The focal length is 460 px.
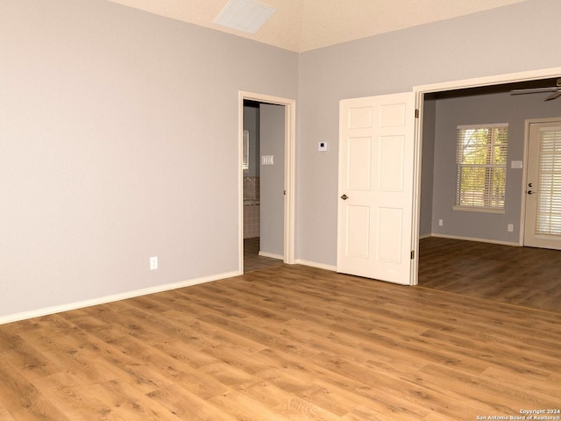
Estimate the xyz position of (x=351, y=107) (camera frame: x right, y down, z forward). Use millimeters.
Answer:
(817, -1192, 5324)

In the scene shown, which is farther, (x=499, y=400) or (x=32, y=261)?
(x=32, y=261)

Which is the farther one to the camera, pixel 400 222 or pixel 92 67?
pixel 400 222

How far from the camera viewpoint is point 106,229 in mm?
4289

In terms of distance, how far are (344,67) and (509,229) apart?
14.8 ft

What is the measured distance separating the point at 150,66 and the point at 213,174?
129 cm

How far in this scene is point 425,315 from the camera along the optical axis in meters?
4.03

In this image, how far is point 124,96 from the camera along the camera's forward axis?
433cm

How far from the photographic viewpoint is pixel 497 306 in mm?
4305

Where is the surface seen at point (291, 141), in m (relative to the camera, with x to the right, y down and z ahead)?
(0.14, -0.90, 6.00)

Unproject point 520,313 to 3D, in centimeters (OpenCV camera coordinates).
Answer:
(214, 92, 410)

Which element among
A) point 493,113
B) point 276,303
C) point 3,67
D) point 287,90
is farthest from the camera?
point 493,113

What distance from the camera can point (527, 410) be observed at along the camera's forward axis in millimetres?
2408

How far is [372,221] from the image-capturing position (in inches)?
207

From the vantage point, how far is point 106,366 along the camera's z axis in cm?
292

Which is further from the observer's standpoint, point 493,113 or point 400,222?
point 493,113

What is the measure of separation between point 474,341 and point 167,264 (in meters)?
2.98

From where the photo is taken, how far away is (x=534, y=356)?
3.12 metres

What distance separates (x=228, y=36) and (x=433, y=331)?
3.71 m

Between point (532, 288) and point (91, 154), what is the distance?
4693 mm

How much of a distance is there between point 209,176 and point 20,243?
1.99 m

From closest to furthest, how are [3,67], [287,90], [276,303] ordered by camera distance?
[3,67] → [276,303] → [287,90]

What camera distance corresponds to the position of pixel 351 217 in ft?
17.9
